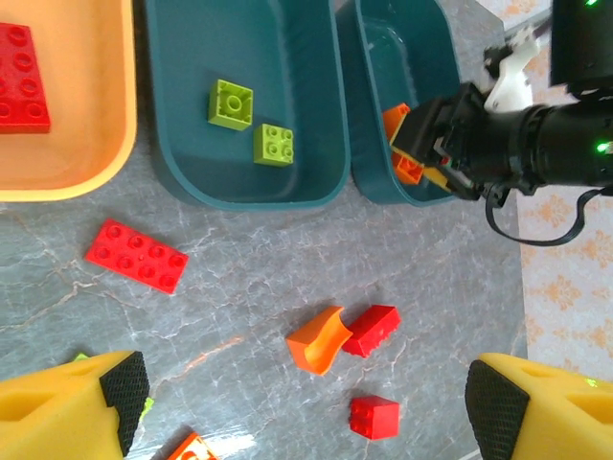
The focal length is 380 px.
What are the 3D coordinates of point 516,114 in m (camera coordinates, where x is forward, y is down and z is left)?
(0.277, -0.086, -0.159)

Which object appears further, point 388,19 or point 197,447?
point 388,19

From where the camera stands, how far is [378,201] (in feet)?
1.357

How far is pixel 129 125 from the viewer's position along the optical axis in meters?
0.226

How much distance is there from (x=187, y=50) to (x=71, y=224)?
173 millimetres

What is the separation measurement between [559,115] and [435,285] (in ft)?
0.938

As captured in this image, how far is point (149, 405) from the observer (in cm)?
27.1

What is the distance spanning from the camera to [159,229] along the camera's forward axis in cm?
29.5

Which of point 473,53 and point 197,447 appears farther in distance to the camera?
point 473,53

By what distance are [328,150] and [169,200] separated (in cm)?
14.4

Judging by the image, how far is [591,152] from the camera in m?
0.230

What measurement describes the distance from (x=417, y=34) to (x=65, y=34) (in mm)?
386

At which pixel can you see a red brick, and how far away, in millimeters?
[24, 62], 235 millimeters

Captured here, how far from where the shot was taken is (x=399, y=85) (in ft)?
1.580

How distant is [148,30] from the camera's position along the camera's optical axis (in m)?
0.253

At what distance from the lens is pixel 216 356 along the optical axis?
0.313 m

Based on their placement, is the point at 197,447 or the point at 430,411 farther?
the point at 430,411

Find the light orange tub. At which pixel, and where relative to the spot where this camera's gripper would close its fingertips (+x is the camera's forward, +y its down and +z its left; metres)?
(96, 182), offset (0.118, -0.062, 0.117)

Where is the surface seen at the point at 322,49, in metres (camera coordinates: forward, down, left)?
(0.349, -0.169, -0.019)
